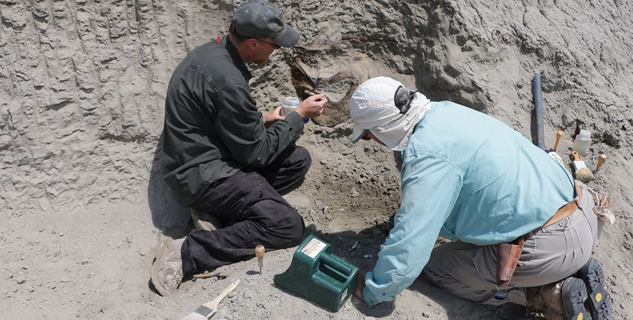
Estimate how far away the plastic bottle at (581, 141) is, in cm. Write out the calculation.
Edge pixels: (587, 130), (579, 156)
Real span ≈ 22.5 cm
Span in pixels = √((587 - 579)² + (156 - 130)²) = 27 px
Focal length ≈ 460 px
Distance from the camera = focal length × real span / span in pixels = 460 × 22.5 / 27 = 383.3 cm
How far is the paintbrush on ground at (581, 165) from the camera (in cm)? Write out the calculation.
Edge pixels: (571, 151), (591, 180)
Real span ≈ 27.1 cm
Span in pixels = √((591 - 571)² + (180 - 151)²) = 35 px
Distance from the camera = focal length × real span / span in pixels = 460 × 27.1 / 35 = 356.2 cm
